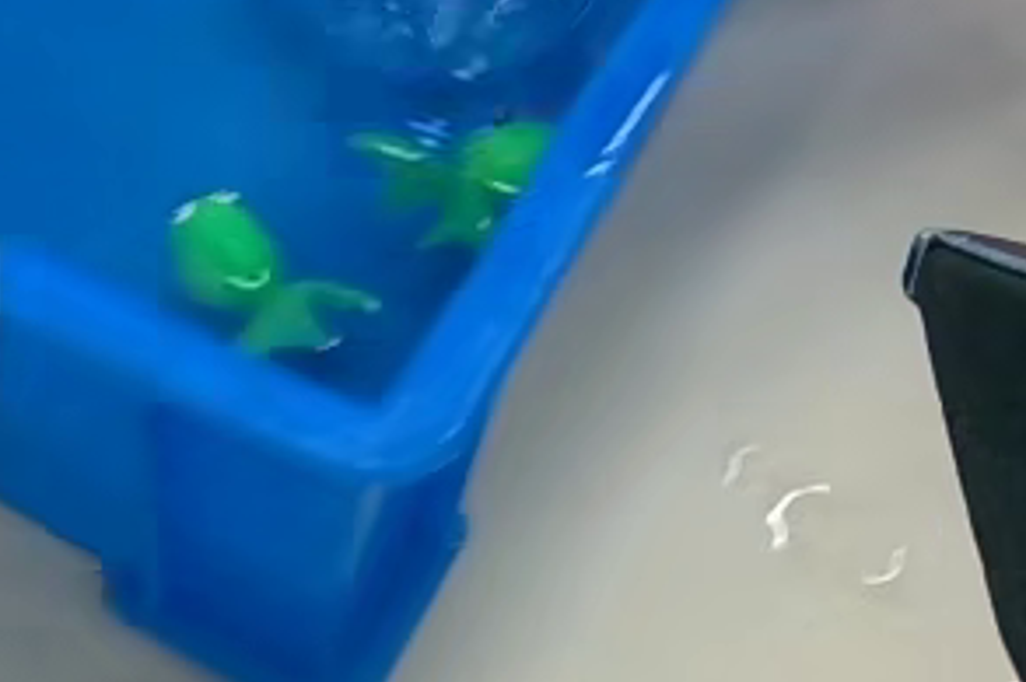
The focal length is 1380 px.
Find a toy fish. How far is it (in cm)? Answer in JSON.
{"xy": [222, 250], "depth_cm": 24.3}
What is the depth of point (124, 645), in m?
0.22
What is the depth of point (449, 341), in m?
0.17
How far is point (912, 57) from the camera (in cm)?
33.6
